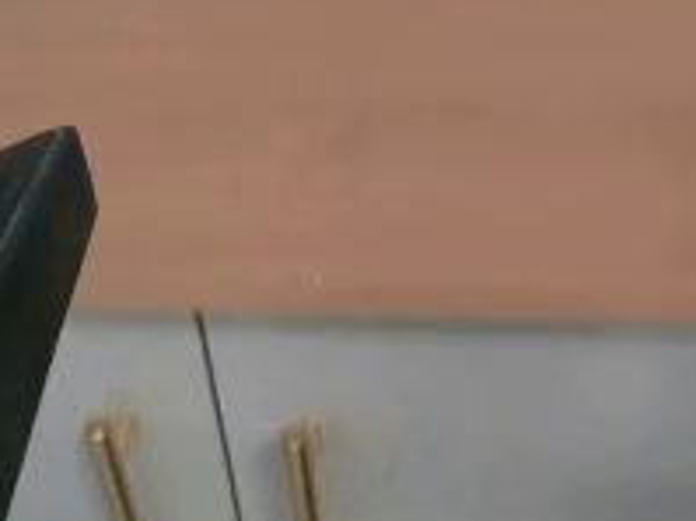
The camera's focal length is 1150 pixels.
please estimate depth for the surface at (341, 501)
Give it in centimetres. No need to be exact. Tell me briefly. -> Somewhere near 53 cm.
Work out how far the surface at (501, 36) is from the camera's viewpoint. Give it in centimetres. No need to be exact. Answer in a sentence. -> That's 54 cm.
Estimate depth: the surface at (456, 64). Give it in centimetres. No need to be exact. Answer in a sentence. -> The surface at (456, 64) sits about 53 cm away.
Of the surface at (596, 162) and the surface at (589, 5), is the latter farther from the camera? Answer yes or no. -> Yes.
Can you tell how far the surface at (197, 491) is from the camera? Give it in centimetres. No need to be exact. Tell me briefly. -> 53 cm or so.
Depth reading at the surface at (229, 145)? Give it in centimetres. No need to be exact. Tell me briefly. -> About 49 cm from the camera.
